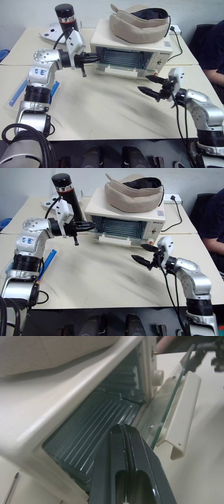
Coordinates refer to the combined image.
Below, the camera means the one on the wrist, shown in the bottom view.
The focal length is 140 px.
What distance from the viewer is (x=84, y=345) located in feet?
0.464

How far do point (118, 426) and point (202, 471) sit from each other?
0.211m

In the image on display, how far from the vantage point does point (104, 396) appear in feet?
1.226

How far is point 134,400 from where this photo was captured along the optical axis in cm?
34.0

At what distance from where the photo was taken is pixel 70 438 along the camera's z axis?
29.3 centimetres

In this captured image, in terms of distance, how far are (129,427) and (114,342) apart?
145 mm

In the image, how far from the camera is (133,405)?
333 millimetres

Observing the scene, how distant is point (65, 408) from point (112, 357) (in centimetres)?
8.7

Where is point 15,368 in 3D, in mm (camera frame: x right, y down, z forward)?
(-113, -62, 161)

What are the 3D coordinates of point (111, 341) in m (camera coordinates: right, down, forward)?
(0.000, -0.092, 0.159)

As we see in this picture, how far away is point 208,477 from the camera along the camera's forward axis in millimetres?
213

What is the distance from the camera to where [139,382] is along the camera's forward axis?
297 millimetres

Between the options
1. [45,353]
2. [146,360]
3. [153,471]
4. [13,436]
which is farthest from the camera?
[146,360]

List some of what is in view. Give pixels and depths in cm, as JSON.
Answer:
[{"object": "ribbed tray", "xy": [94, 431], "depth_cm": 29.9}]

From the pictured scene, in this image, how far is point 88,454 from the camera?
25.5 centimetres

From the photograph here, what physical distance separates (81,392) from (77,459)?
16.6cm

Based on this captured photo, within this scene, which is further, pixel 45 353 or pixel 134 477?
pixel 45 353

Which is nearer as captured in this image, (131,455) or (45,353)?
(131,455)
